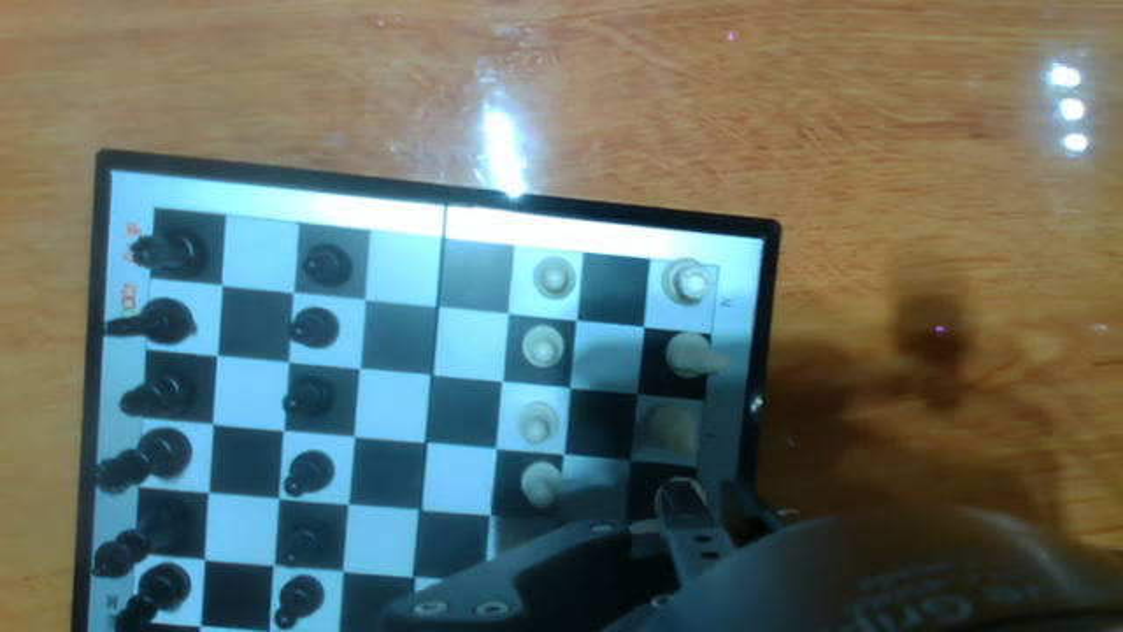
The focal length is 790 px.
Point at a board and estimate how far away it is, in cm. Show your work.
Location: (439, 304)
Edge pixels: (86, 389), (753, 456)
Span in pixels = √((753 - 86)² + (456 - 389)²) = 670 px
Actual span ≈ 21.7 cm
Depth = focal length × actual span / span in pixels = 790 × 21.7 / 670 = 25.6 cm
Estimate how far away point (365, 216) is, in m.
0.252
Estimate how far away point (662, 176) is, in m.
0.270
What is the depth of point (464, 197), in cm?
25.4
